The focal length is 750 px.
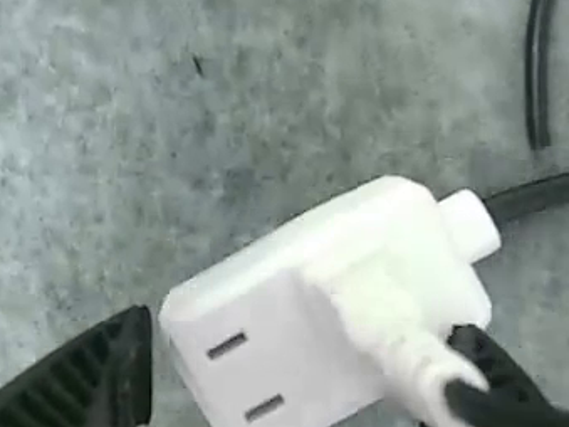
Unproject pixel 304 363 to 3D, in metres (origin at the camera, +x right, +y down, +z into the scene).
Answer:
(0.003, 0.023, 0.118)

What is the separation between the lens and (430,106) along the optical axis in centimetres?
13.3

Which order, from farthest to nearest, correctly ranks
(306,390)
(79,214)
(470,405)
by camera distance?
(79,214) > (306,390) > (470,405)

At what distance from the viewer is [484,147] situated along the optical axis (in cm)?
13.4

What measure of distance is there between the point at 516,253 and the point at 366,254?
36 millimetres

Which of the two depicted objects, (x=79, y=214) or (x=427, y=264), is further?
(x=79, y=214)

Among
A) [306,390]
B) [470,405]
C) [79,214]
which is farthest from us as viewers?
[79,214]

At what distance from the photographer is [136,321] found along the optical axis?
12.1cm

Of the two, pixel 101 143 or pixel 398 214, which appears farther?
pixel 101 143

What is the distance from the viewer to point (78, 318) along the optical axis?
14.4 centimetres

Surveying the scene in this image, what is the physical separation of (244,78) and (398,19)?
2.8 cm

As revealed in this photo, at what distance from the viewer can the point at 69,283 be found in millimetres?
143

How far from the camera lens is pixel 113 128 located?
0.138 meters

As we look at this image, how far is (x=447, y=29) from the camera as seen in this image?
0.131m

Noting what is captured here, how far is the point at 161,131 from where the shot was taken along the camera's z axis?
13.7 cm

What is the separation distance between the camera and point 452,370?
0.318 feet

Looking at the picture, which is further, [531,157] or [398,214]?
[531,157]

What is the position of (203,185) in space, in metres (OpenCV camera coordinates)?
(-0.015, -0.005, 0.138)

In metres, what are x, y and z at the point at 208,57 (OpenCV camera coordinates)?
(-0.014, -0.028, 0.135)

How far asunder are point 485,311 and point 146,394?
0.179ft

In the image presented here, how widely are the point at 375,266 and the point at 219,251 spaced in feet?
0.122
